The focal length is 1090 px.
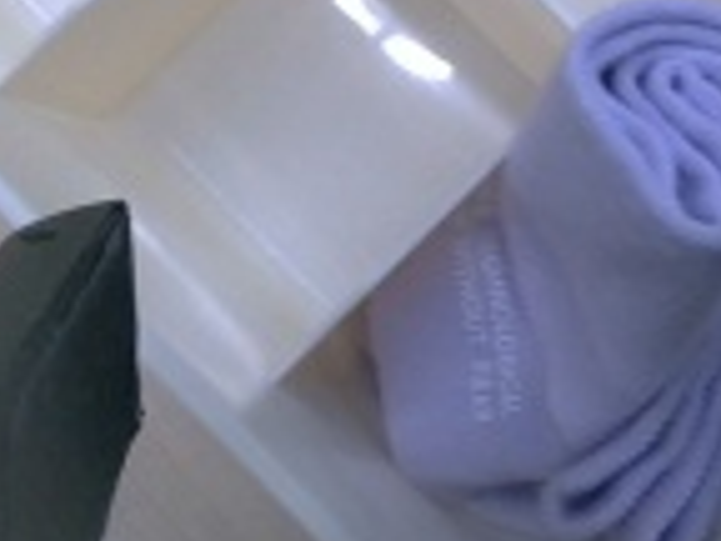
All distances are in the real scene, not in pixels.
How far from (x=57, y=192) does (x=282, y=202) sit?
5.9 cm

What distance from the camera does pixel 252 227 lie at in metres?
0.194

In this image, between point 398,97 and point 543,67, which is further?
point 398,97

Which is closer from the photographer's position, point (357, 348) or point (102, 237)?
point (102, 237)

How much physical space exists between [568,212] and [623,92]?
0.016 metres

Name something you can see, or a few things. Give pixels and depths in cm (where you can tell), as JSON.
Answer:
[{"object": "rolled lilac sock", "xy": [643, 273]}, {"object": "cream plastic divided organiser box", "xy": [52, 62], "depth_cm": 15.6}]

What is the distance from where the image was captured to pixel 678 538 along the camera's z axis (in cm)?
14.0

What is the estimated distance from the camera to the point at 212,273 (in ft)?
0.628

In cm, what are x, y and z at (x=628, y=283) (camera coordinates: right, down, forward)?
(3.1, 0.1, 12.5)

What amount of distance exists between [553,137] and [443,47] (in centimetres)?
7.1

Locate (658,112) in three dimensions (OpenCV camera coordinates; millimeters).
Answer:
(32, -17, 118)

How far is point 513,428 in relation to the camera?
0.147m

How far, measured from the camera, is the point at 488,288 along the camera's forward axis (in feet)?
0.496

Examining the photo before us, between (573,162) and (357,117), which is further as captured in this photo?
(357,117)

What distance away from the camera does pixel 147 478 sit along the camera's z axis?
0.199m

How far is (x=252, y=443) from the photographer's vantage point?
113 millimetres

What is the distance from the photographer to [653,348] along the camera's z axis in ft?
0.427

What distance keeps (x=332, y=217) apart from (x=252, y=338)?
2.5cm
